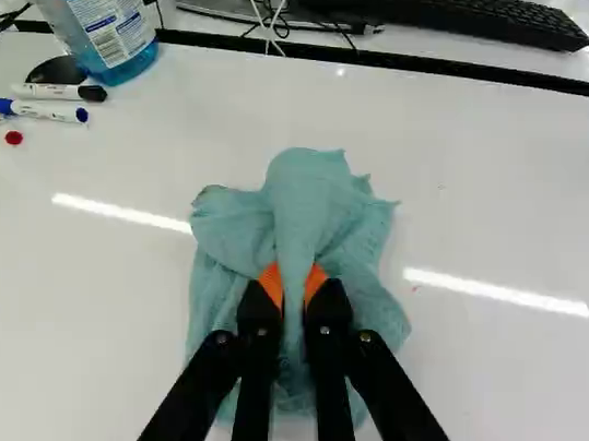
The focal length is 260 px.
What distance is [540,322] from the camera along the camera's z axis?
0.663 ft

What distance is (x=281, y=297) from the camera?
152mm

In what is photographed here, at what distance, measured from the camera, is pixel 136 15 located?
0.317 m

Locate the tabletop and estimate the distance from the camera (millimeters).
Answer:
[96,283], 210 millimeters

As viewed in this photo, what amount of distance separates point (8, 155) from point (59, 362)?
0.248 m

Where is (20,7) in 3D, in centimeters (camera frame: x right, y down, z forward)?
(-50.3, -39.3, 45.3)

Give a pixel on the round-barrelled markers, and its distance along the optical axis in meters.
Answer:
(49, 111), 0.296 meters

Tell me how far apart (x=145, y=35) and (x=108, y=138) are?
15.5 cm

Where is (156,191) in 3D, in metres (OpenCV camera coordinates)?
(-0.136, -0.029, 0.257)

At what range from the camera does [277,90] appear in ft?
1.105

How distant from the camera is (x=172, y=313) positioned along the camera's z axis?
200 mm

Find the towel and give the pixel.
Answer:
[309, 189]

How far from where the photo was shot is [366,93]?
1.102ft

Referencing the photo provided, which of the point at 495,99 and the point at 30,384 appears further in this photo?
the point at 495,99

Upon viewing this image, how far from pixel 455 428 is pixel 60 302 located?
304 millimetres

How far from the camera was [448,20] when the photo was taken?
1.274 feet

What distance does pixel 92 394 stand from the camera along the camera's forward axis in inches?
6.74

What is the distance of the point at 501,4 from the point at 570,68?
143mm

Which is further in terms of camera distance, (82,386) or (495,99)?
(495,99)
